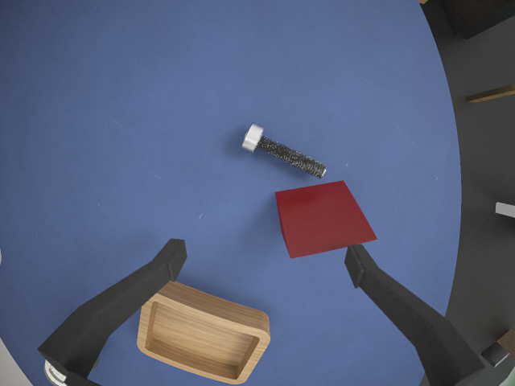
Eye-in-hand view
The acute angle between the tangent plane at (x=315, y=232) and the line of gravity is 32°.
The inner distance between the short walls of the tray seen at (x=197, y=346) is 95 mm.
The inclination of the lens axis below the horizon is 83°.
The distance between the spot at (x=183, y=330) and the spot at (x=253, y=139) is 184 mm.
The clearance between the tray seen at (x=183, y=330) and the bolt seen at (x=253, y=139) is 127 mm.
